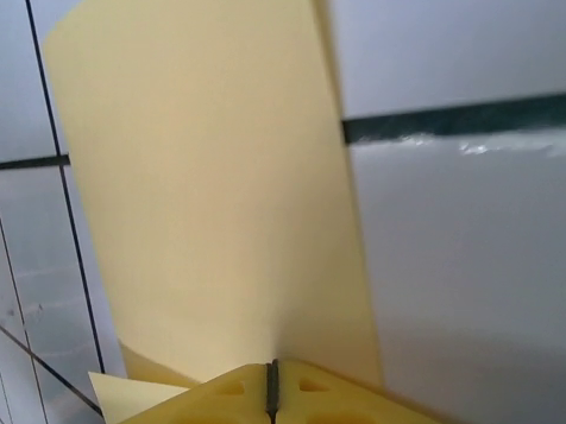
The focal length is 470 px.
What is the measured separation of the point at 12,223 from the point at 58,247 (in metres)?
0.060

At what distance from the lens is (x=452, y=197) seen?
63 mm

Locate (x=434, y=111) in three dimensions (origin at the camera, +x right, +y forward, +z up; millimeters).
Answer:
(20, 62, 13)

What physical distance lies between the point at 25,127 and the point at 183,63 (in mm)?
109

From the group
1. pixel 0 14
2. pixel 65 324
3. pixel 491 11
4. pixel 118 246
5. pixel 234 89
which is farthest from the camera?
pixel 65 324

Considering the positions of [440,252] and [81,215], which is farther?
[81,215]

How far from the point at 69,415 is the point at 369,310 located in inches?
7.80

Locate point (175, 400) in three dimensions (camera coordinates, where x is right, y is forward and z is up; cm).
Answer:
(-1.7, 7.4, -3.0)

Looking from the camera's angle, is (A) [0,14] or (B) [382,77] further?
(A) [0,14]

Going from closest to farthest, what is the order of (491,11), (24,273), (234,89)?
(491,11) → (234,89) → (24,273)

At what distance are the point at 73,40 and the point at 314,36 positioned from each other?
89 mm

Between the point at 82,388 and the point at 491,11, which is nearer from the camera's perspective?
the point at 491,11

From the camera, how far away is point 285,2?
0.246 feet

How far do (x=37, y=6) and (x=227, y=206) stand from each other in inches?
4.02

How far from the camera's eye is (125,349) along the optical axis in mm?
150

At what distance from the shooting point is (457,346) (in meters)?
0.067

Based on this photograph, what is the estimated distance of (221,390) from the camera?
0.255 ft

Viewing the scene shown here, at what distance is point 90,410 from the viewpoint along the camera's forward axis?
0.192 meters

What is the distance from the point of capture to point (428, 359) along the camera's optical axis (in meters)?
0.071

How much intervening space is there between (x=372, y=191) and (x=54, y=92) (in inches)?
4.76

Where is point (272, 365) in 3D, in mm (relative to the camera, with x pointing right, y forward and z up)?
(-2, 87, -29)

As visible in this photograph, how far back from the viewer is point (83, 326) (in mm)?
175

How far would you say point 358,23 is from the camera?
0.067 m
